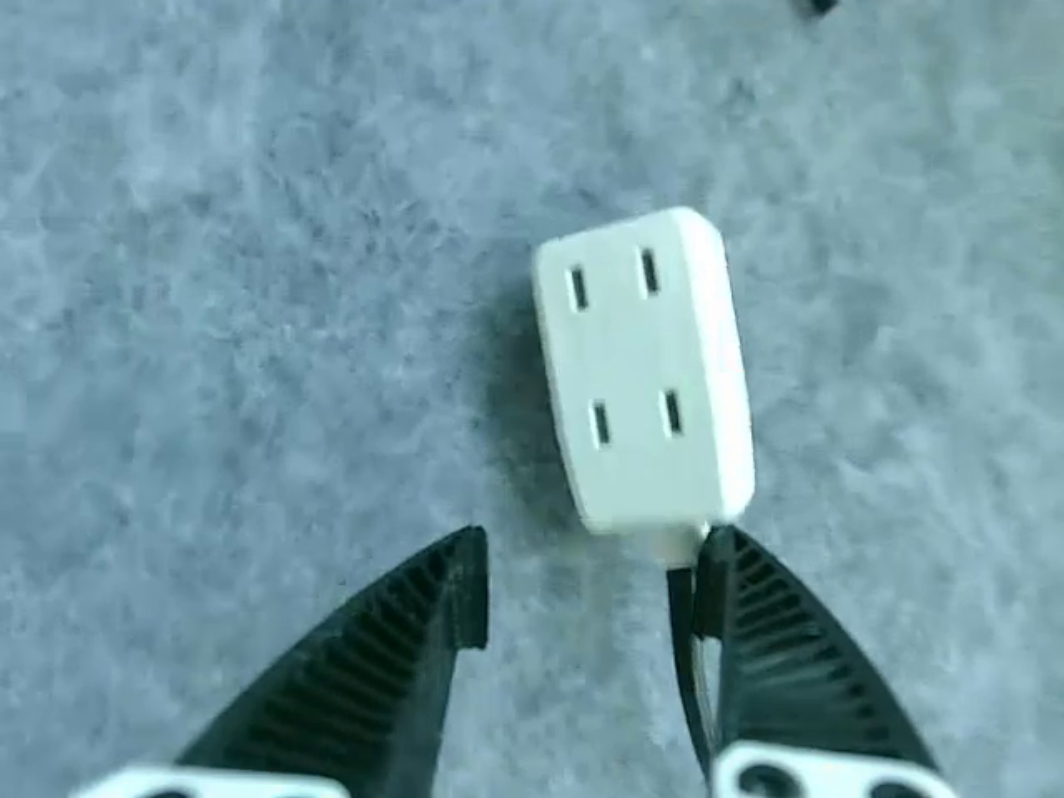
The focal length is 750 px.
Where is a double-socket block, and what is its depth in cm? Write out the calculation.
Location: (634, 295)
Edges: (621, 222), (670, 527)
Apparent span = √((670 − 621)² + (527 − 222)²) = 309 px
Actual span ≈ 4.9 cm
Distance = focal length × actual span ÷ apparent span = 750 × 4.9 ÷ 309 = 11.9 cm
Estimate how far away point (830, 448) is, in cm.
14.9
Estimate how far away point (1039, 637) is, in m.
0.159
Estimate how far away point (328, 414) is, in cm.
13.3
